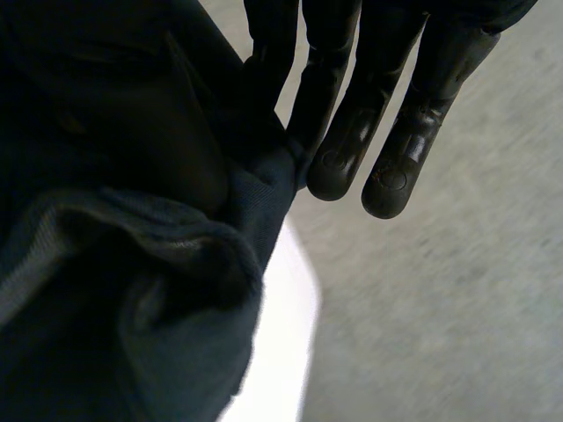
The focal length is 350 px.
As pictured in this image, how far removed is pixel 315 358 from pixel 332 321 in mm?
104

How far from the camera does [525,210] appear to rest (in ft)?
1.81

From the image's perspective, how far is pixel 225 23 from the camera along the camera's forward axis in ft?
1.85

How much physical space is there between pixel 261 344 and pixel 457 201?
1.314 feet

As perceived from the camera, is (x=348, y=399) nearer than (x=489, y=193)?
No

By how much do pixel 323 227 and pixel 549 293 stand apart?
0.40 meters

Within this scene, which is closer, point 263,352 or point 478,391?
point 263,352

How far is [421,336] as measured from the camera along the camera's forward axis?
0.66 meters

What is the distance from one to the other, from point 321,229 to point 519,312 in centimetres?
37.8

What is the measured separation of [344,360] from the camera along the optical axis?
718 mm

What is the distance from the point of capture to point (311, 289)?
62.9 cm

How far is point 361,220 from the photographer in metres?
0.62

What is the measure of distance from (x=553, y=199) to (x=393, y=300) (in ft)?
1.01

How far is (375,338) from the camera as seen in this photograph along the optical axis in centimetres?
68.6

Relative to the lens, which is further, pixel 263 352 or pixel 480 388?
pixel 480 388

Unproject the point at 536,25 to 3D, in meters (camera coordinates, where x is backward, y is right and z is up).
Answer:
(-0.477, 0.357, 0.253)

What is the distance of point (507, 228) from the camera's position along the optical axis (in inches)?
22.33

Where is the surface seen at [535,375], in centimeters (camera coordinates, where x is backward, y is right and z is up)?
(-63.6, 47.6, -31.1)

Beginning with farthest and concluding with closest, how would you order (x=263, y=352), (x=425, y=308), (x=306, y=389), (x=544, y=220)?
(x=306, y=389) → (x=425, y=308) → (x=544, y=220) → (x=263, y=352)

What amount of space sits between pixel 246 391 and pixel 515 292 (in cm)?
51.8

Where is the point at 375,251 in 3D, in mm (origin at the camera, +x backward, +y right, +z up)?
(-629, 175, -78)

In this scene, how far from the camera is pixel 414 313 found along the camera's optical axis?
0.65 m

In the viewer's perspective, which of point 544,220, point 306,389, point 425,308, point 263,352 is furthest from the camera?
point 306,389
